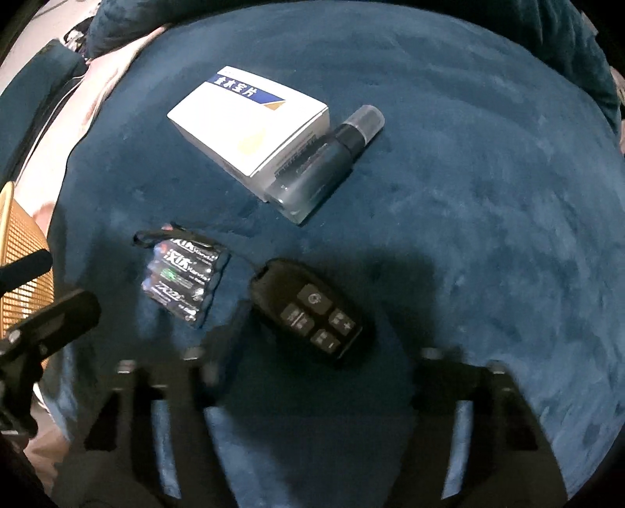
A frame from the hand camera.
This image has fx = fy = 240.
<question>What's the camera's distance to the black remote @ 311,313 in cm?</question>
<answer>10.9 centimetres</answer>
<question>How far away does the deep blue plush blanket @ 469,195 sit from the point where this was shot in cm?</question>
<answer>12.7 centimetres</answer>
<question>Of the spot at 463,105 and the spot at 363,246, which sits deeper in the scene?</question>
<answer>the spot at 463,105</answer>
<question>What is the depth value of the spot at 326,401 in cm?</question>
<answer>10.7 centimetres</answer>
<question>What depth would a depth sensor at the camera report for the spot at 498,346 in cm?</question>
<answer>9.8 centimetres</answer>
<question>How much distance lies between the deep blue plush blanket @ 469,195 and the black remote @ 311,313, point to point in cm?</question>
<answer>12.2 centimetres</answer>
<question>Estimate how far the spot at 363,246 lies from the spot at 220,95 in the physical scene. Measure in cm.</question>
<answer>13.9 centimetres</answer>
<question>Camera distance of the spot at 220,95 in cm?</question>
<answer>13.4 centimetres</answer>
